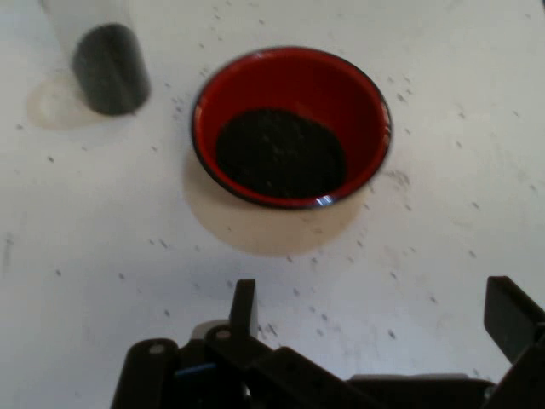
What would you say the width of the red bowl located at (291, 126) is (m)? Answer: Maybe 0.150 metres.
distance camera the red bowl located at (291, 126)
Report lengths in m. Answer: Looks like 0.442 metres.
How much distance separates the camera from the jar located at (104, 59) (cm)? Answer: The depth is 41.8 centimetres.
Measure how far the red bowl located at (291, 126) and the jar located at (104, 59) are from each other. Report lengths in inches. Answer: About 6.4 inches.
